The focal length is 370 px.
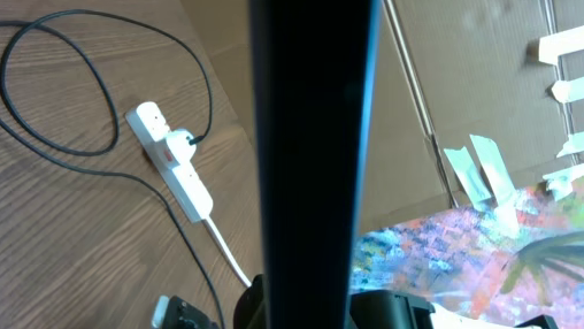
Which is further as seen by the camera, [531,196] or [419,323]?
[531,196]

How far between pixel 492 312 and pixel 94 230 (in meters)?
1.138

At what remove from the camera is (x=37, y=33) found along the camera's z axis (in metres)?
0.470

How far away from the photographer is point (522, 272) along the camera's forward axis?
103.4cm

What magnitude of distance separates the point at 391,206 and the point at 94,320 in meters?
0.773

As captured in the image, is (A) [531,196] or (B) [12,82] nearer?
(B) [12,82]

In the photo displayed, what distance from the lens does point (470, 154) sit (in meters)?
0.918

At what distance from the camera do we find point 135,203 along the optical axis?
0.524m

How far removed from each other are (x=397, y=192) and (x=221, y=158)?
0.477 metres

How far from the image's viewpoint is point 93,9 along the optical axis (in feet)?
1.919

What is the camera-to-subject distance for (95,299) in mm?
417

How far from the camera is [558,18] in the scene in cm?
78.3

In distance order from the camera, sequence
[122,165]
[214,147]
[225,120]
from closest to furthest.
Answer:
[122,165], [214,147], [225,120]

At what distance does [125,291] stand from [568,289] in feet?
3.852

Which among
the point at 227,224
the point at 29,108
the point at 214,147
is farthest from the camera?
the point at 214,147

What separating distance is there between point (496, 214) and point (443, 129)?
29.3 centimetres

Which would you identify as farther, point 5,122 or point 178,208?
point 178,208

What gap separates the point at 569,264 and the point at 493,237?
0.232m

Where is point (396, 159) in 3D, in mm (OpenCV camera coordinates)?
(268, -13, 953)

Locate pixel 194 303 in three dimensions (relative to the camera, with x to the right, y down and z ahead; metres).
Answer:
(-0.147, 0.211, 0.566)

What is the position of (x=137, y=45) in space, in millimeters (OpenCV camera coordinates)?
(-267, -205, 662)

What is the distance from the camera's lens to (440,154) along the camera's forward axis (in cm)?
93.0

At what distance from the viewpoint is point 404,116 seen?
90.9cm
